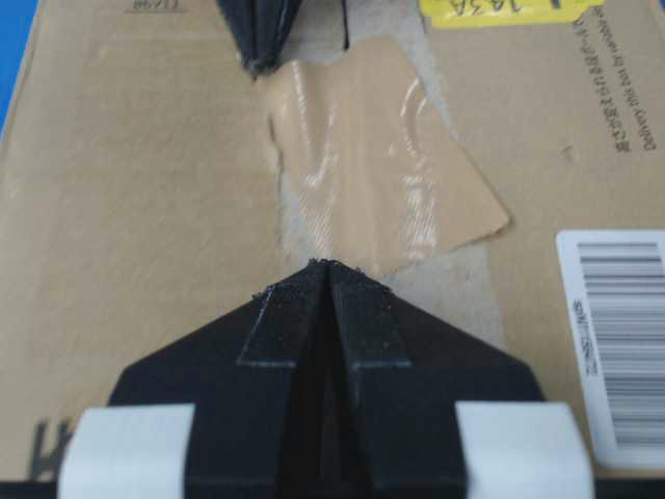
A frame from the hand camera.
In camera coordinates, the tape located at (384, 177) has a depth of 18.7 cm.
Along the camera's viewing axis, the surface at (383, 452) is 7.9 cm out.
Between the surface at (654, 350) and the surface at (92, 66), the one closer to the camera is the surface at (654, 350).
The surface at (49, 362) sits 16.3 cm from the camera.
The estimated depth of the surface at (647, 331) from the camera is 16.5 cm.
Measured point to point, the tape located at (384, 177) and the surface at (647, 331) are 7.8 cm apart.
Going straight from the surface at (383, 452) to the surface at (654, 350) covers 11.0 cm.
